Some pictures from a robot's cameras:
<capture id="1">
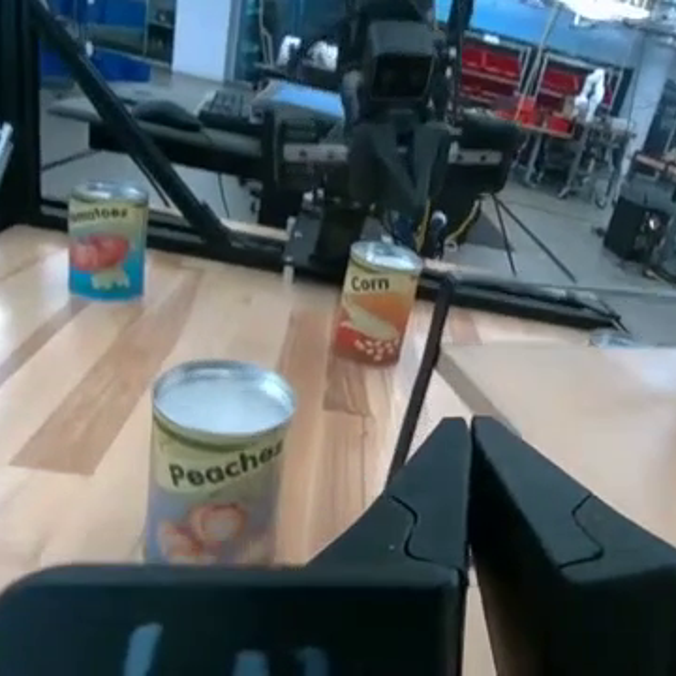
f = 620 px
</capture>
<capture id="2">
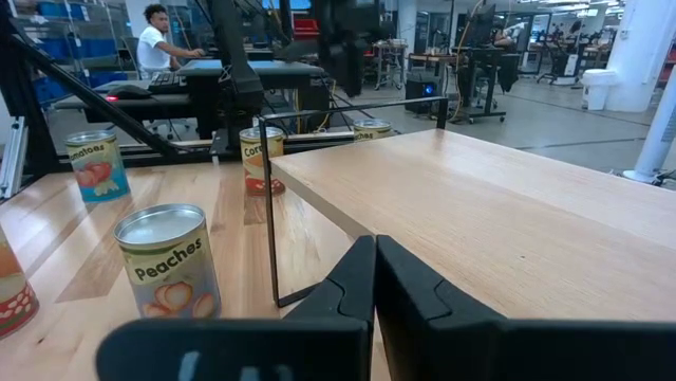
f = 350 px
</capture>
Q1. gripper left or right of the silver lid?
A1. right

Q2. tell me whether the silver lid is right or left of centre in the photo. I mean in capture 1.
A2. left

